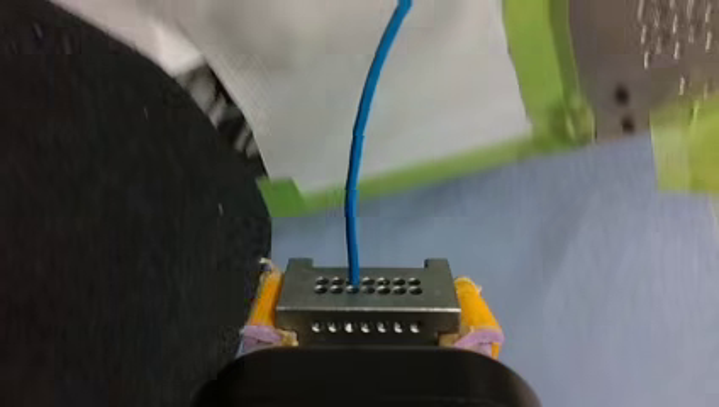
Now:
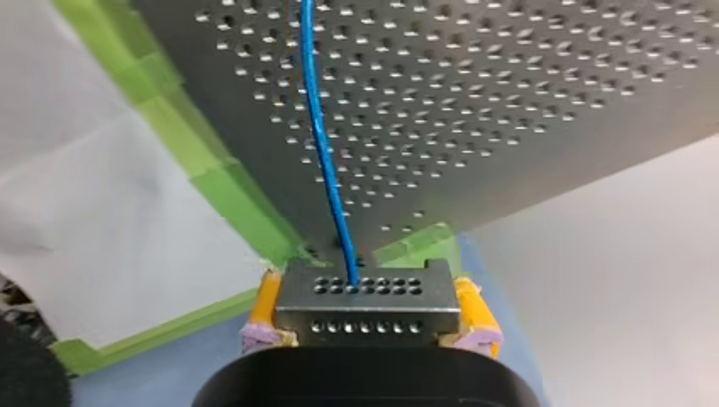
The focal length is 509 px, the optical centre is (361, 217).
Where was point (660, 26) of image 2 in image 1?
out of view
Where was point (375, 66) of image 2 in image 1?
out of view
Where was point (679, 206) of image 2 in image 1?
out of view
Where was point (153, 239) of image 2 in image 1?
[417, 69]
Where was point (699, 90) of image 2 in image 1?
out of view
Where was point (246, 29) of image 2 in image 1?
out of view
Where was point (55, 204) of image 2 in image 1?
[331, 13]
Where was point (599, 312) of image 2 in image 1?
out of view
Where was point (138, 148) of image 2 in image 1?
out of view
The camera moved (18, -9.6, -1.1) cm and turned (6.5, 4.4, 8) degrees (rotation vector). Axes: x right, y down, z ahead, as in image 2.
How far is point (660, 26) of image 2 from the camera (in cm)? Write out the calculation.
Match in image 1: out of view, so can't triangulate
Depth ≈ 32.2 cm
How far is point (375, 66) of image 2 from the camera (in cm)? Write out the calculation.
Match in image 1: out of view, so can't triangulate
Depth ≈ 34.1 cm
